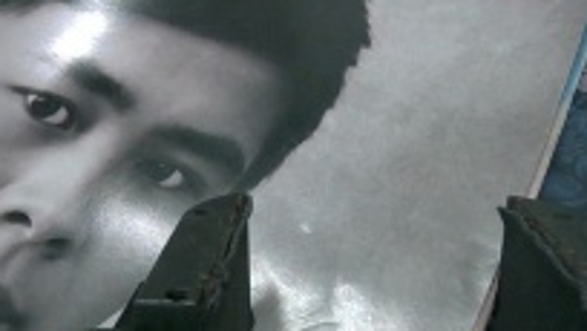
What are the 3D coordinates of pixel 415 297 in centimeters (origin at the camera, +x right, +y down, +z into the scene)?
(2.2, 2.3, 10.8)

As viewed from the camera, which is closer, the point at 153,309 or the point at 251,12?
the point at 153,309

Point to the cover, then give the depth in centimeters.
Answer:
(361, 119), 13.4 centimeters

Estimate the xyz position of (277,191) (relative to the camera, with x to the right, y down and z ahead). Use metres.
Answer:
(-0.003, 0.005, 0.128)

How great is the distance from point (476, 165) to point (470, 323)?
36mm

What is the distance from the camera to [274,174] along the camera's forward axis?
131mm

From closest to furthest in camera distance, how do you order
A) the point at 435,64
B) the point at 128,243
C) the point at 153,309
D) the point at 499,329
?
the point at 153,309 < the point at 499,329 < the point at 128,243 < the point at 435,64

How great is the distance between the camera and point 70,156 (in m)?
0.138

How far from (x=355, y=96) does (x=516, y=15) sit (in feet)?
0.136

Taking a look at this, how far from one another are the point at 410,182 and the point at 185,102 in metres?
0.054

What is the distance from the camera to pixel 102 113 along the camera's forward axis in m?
0.142

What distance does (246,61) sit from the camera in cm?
14.5

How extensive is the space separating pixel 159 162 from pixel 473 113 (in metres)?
0.067

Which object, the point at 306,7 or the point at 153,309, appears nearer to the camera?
the point at 153,309

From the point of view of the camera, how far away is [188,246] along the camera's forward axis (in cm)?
8.2

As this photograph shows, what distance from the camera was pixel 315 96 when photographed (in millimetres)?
140

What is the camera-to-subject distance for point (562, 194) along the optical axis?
0.119 meters

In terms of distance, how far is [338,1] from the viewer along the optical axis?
0.154 meters
